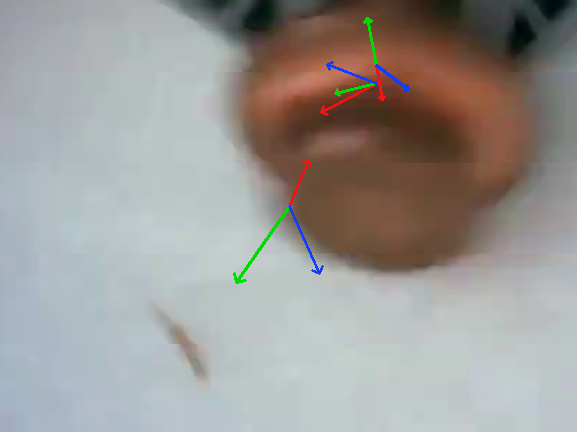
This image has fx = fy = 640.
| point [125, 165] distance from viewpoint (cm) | 12 |
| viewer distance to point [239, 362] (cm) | 15 |
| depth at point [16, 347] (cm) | 13 |
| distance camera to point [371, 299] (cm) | 15 |
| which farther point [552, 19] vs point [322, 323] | point [322, 323] |
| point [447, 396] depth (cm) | 17 |
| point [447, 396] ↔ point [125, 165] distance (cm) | 10 |
